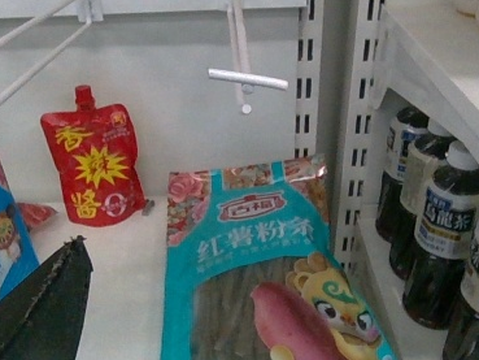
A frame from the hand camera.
(1) What vertical offset, in the gripper frame, lies between the snack bag located at column 274, row 350 and the gripper's approach axis in cm?
Solution: down: 28.3 cm
(2) How far in front of the tool tip does the snack bag located at column 274, row 350 sit along the gripper's pointing direction, ignoring sideways offset in cm?
Solution: 20.0 cm
